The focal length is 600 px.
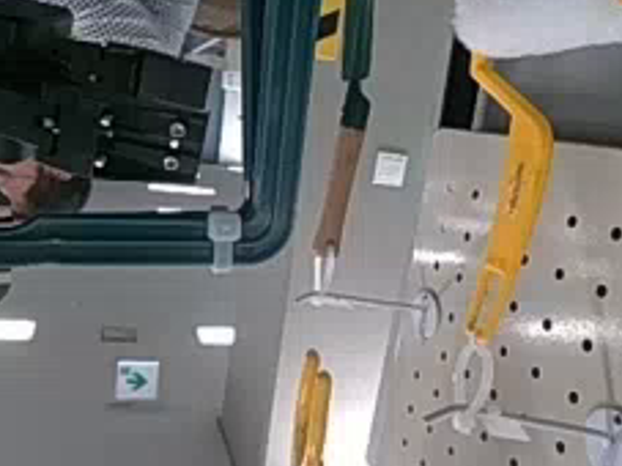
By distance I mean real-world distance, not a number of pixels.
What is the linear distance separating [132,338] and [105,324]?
20.9 centimetres

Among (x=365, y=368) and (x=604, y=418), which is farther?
(x=365, y=368)

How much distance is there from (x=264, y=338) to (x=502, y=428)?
7.481ft

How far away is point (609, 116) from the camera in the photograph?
13.76 inches

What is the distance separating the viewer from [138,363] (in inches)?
130.10

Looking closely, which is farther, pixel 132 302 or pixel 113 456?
pixel 132 302

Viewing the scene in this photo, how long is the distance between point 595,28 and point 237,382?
285.0 centimetres

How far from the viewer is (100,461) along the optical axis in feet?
9.164

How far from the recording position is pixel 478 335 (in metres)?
0.252

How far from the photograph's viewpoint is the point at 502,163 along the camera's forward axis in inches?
15.08

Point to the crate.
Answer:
(50, 245)

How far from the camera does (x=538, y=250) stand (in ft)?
1.145

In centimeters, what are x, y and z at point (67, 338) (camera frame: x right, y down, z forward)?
(-144.3, 62.6, 336.8)

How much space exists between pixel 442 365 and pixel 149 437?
2847 mm

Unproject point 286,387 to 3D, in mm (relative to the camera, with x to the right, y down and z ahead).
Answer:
(-101, 612, 2324)

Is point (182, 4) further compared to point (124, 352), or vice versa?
point (124, 352)

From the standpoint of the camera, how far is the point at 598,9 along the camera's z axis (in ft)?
0.624

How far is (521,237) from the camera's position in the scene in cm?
23.9
